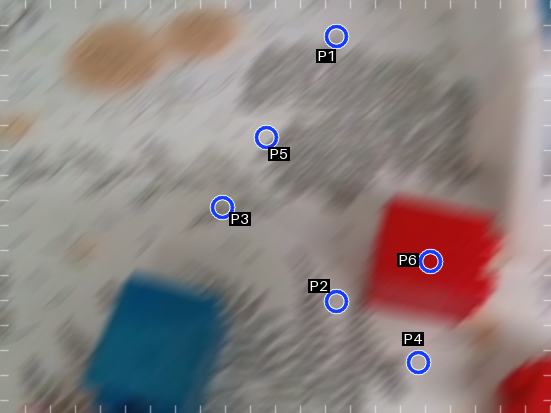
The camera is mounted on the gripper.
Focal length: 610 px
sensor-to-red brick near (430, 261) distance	204 millimetres
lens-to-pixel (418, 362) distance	218 millimetres
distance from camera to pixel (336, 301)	231 millimetres
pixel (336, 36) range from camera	293 millimetres
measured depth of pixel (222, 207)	252 millimetres
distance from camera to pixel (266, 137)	267 millimetres
